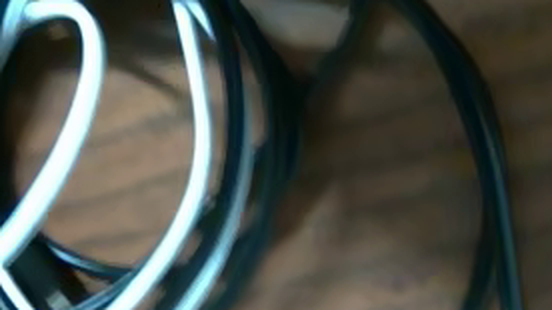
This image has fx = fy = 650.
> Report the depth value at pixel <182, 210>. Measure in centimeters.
about 14.7 centimetres
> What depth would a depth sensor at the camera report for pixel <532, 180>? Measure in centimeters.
about 13.8 centimetres
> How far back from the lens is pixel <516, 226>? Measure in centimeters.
about 14.1 centimetres
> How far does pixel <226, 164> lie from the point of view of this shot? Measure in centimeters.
about 14.4 centimetres
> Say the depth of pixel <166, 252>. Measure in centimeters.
about 14.5 centimetres
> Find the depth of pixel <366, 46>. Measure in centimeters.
about 14.5 centimetres
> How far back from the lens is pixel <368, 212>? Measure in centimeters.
about 15.1 centimetres
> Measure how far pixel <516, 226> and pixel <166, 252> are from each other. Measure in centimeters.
about 7.5 centimetres
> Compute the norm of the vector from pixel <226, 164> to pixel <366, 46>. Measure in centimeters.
about 4.1 centimetres
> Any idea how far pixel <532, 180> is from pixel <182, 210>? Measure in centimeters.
about 7.5 centimetres
